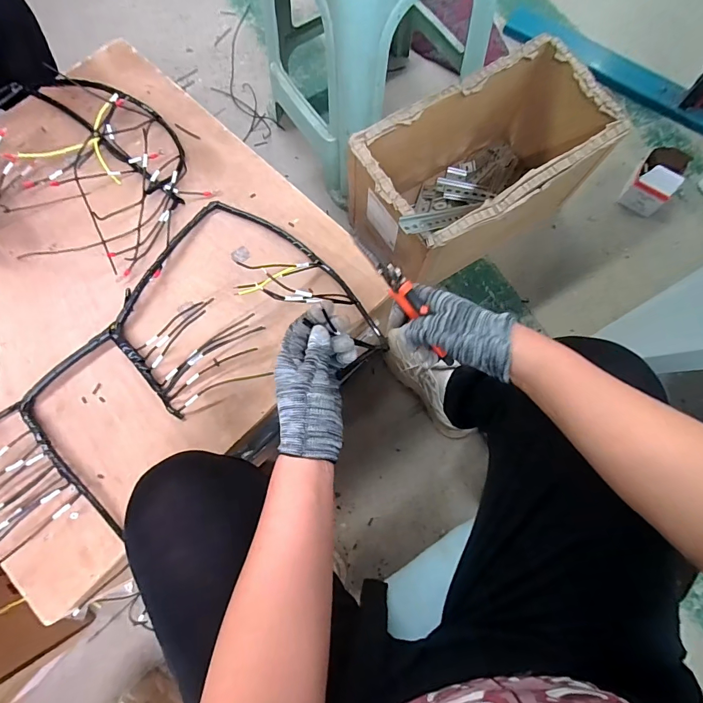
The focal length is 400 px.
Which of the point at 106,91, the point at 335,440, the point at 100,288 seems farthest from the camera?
the point at 106,91

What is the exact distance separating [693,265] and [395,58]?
89.4cm

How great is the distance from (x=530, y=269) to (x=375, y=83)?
51.3 cm

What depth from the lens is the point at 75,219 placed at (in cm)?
60.1

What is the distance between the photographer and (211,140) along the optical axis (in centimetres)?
63.3

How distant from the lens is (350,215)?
0.887 metres

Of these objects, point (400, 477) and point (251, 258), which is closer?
point (251, 258)

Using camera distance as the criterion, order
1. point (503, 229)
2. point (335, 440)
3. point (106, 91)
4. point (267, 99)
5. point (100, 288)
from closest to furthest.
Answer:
point (335, 440), point (100, 288), point (106, 91), point (503, 229), point (267, 99)

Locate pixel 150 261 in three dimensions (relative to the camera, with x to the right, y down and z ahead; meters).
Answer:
(-0.288, -0.129, 0.576)

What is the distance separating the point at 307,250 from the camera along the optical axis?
0.573 metres

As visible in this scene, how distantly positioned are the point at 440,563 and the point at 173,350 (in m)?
0.457

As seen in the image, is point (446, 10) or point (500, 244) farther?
point (446, 10)

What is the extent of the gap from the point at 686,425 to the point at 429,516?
542 mm

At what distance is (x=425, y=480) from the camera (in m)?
0.791

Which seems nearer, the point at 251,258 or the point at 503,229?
the point at 251,258

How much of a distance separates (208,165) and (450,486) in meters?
0.706

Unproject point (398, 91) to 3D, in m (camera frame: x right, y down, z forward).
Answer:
(0.122, -0.669, 1.037)

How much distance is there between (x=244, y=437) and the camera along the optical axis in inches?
20.52

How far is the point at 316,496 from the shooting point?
0.353 metres

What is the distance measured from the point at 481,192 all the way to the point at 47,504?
960 mm

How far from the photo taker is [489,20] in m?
0.695

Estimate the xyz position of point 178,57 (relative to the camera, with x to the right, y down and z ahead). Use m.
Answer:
(-0.447, -0.760, 1.042)

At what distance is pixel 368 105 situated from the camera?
724 mm
